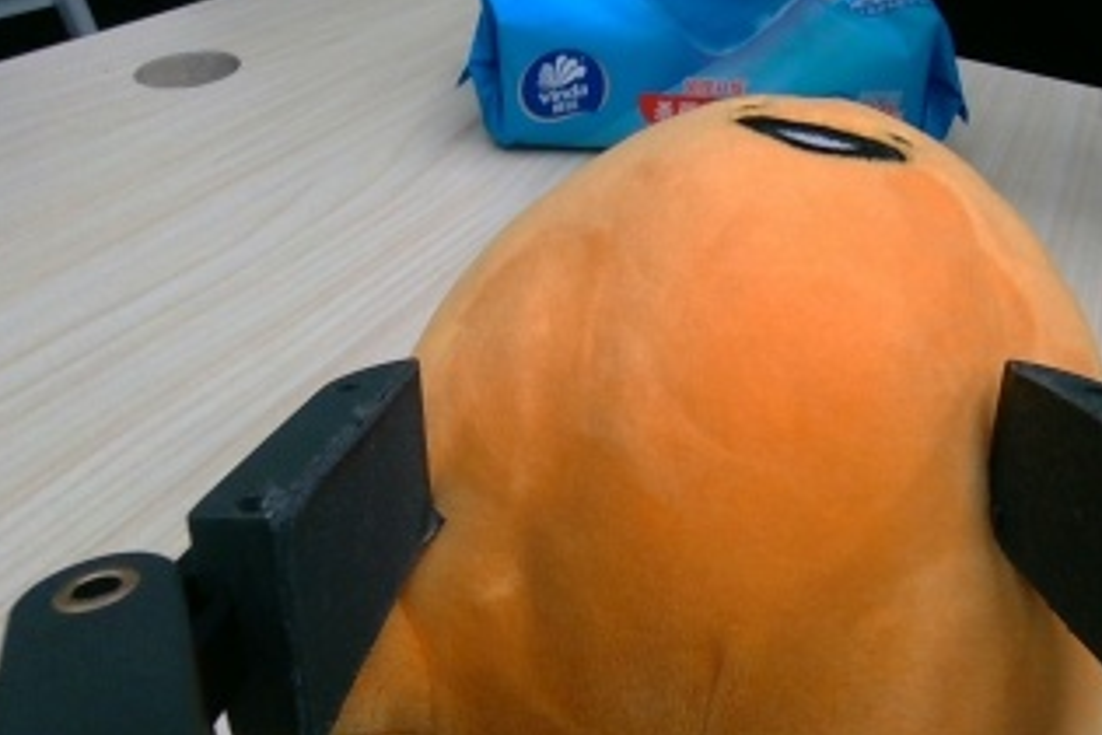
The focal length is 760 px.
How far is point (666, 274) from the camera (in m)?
0.09
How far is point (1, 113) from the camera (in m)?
0.34
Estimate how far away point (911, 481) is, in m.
0.09
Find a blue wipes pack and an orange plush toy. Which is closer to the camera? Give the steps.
Blue wipes pack: pixel (641, 26), depth ≈ 29.8 cm
Orange plush toy: pixel (715, 593), depth ≈ 8.5 cm
Comparison: 8.5 < 29.8
Closer: orange plush toy
